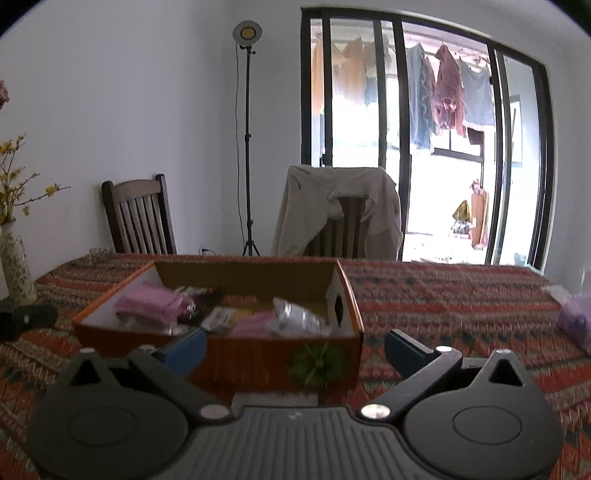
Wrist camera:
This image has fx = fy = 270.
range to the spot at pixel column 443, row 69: 190 cm
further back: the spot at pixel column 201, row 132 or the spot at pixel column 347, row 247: the spot at pixel column 201, row 132
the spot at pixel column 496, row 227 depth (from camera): 190 cm
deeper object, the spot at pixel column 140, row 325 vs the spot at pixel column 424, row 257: the spot at pixel column 424, row 257
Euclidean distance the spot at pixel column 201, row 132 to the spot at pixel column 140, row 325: 160 cm
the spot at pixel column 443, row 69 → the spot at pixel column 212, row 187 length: 248 cm
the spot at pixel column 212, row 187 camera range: 175 cm
